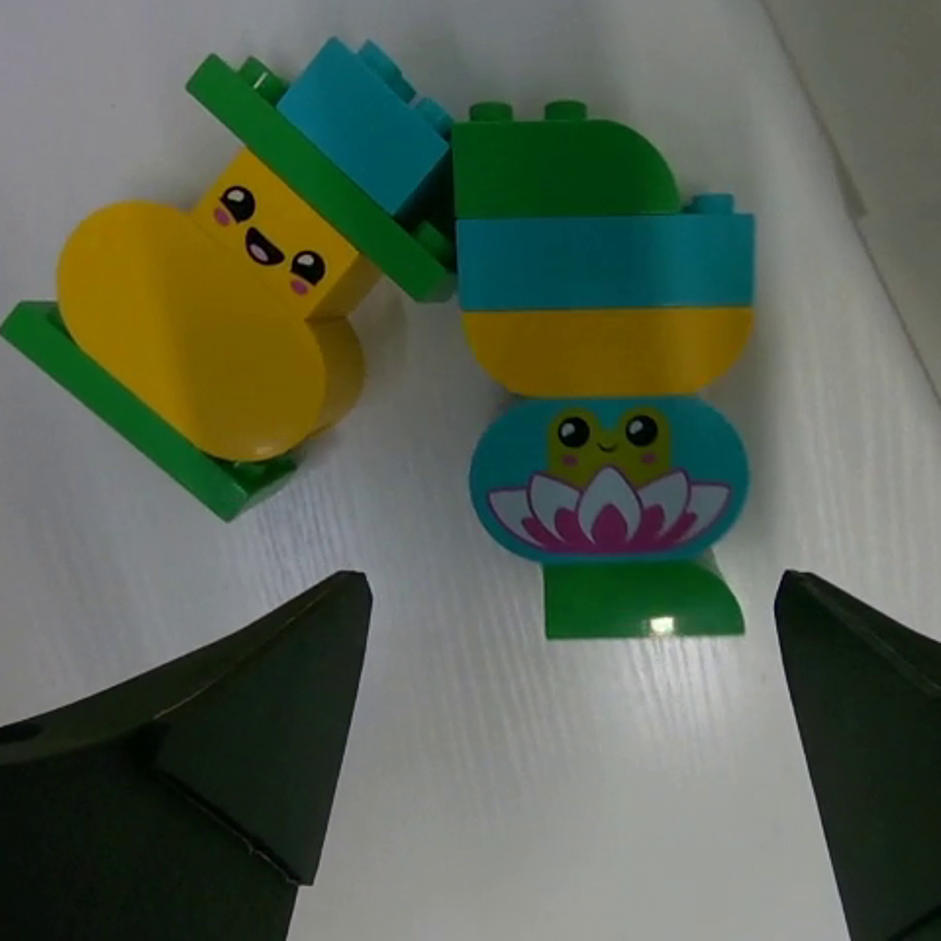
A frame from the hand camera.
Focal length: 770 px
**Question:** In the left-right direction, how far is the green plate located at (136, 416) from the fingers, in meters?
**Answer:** Looks like 0.096 m to the left.

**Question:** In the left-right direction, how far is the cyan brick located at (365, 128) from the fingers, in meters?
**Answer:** Looks like 0.041 m to the left.

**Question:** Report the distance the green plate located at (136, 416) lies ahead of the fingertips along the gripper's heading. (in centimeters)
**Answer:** Around 4.1 cm to go.

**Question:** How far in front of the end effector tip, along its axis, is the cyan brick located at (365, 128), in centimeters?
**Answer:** Roughly 7.6 cm ahead of the tips.

